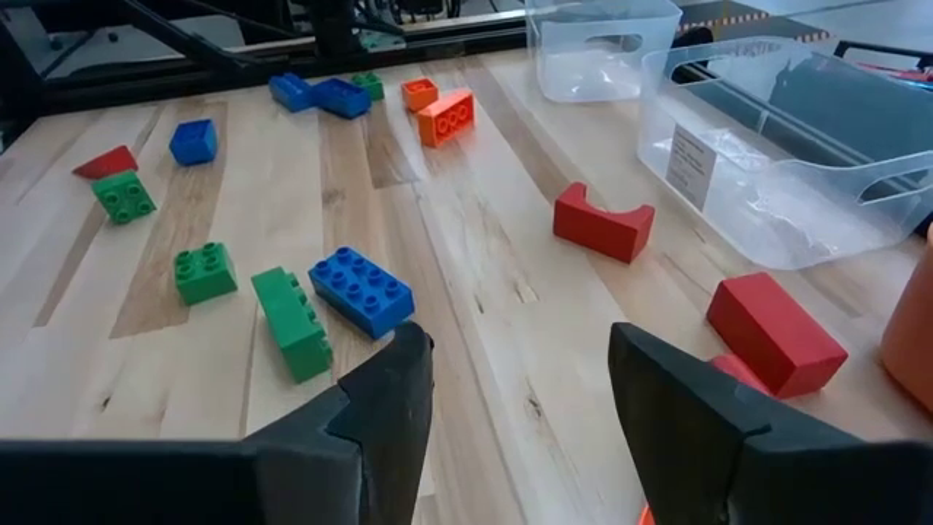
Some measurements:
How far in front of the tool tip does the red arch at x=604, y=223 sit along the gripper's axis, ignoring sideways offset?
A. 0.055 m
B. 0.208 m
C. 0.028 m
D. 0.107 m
B. 0.208 m
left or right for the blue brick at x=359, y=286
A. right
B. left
B. left
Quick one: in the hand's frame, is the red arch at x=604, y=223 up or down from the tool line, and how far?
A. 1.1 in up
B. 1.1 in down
B. 1.1 in down
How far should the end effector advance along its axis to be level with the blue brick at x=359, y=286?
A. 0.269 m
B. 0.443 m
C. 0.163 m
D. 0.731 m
C. 0.163 m
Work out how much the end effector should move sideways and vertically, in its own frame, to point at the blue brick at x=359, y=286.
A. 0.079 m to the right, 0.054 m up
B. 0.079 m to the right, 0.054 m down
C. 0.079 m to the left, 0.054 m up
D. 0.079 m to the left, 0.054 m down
D. 0.079 m to the left, 0.054 m down
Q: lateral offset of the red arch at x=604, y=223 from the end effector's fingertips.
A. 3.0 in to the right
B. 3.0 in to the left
A. 3.0 in to the right
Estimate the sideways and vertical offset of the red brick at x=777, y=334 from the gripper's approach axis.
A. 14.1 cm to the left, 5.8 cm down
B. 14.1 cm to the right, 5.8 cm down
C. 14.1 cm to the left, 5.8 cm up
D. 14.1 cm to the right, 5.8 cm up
B. 14.1 cm to the right, 5.8 cm down
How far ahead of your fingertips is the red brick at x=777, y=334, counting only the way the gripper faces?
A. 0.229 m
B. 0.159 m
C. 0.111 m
C. 0.111 m
